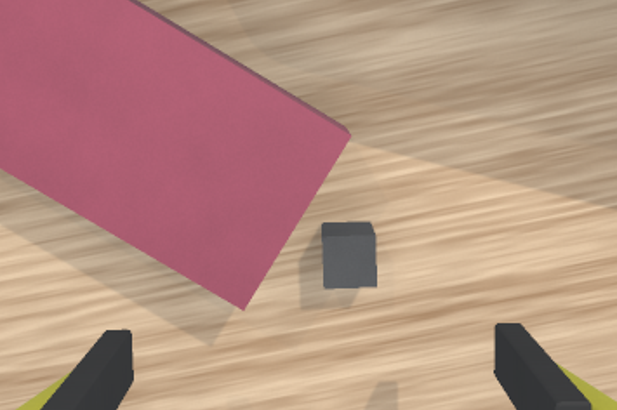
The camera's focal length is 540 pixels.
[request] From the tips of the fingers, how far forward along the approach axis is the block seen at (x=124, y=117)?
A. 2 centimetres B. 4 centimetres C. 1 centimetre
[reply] A. 2 centimetres
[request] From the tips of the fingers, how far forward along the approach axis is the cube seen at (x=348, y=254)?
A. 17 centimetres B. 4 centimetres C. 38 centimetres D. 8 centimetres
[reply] B. 4 centimetres
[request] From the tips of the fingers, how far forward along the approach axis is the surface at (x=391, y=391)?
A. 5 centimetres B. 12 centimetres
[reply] A. 5 centimetres
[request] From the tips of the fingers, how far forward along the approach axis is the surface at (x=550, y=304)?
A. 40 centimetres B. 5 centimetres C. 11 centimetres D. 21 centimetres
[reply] B. 5 centimetres
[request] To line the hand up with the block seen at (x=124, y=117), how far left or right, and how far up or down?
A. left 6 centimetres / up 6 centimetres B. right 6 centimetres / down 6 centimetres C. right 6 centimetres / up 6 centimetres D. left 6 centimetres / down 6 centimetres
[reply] A. left 6 centimetres / up 6 centimetres
